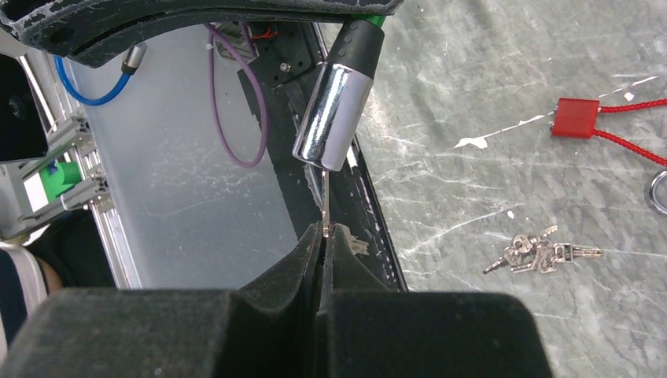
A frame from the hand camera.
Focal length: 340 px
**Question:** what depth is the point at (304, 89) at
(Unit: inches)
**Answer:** 17.1 in

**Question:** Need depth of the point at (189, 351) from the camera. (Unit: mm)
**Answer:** 30 mm

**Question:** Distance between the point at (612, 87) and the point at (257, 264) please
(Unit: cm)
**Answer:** 46.5 cm

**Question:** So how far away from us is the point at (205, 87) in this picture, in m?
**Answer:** 0.504 m

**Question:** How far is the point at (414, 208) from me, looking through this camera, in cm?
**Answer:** 39.4 cm

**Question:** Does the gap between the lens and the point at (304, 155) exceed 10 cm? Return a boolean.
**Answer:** true

